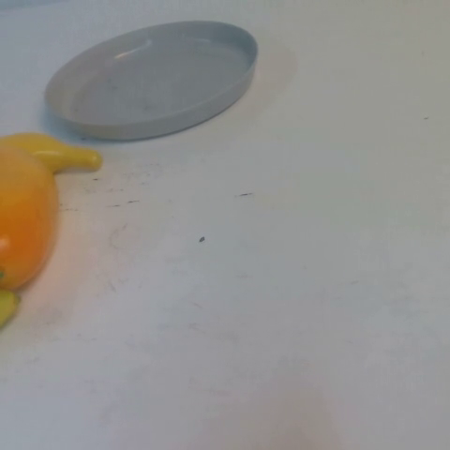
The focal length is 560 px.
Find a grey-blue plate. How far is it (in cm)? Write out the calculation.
Position in the image: (155, 79)
Opposite edges: (46, 106), (257, 58)
Size in pixels = sqrt((257 - 46)^2 + (106 - 58)^2) = 216 px
Actual size: about 17.7 cm
Distance from the camera = focal length * actual size / size in pixels = 560 * 17.7 / 216 = 45.9 cm
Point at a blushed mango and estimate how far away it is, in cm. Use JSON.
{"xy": [22, 226], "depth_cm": 29.6}
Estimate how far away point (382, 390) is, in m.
0.251
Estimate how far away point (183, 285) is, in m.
0.311
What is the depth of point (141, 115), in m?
0.453
